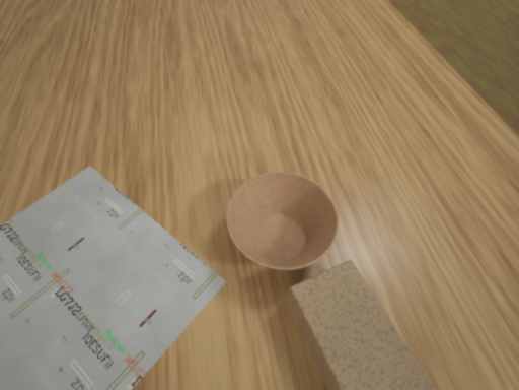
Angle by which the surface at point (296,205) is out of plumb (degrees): 29°
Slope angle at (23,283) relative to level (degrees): 0°
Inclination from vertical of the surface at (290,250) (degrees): 90°
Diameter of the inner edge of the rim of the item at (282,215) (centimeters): 9.4 cm
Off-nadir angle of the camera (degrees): 34°
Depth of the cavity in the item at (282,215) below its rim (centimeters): 4.1 cm
